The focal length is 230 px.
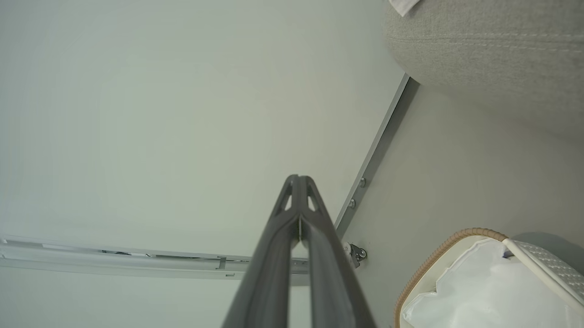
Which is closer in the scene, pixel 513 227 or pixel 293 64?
pixel 513 227

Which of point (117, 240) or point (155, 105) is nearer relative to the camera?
point (155, 105)

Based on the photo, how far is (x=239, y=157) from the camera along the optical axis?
2.287 feet

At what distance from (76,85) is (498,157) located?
96.1cm

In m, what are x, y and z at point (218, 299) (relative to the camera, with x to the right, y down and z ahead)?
(-0.232, 0.431, 0.700)

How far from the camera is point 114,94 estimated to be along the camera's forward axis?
55.0 centimetres

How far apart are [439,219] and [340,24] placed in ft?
1.78

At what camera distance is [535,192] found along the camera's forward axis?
36.6 cm

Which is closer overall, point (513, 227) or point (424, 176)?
point (513, 227)

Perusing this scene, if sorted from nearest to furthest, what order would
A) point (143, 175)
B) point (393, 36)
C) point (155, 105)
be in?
point (393, 36) → point (155, 105) → point (143, 175)

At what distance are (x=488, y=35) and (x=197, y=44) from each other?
1.847ft

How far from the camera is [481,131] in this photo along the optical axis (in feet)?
1.56

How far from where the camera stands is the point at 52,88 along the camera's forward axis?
0.51 m

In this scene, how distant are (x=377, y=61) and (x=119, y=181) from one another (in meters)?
0.83

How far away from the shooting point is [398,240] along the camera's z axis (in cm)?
65.5

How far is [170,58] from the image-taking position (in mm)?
539

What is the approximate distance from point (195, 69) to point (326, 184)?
53.7cm

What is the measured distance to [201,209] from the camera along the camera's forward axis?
2.523ft

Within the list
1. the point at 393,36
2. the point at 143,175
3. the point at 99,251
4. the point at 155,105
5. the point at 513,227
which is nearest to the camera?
the point at 393,36

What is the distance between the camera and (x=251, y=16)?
20.61 inches

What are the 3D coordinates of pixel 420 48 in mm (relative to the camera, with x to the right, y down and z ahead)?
(152, -136, 257)

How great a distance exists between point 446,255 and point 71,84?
0.88 m

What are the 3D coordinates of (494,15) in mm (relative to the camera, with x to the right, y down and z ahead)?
(154, -113, 160)
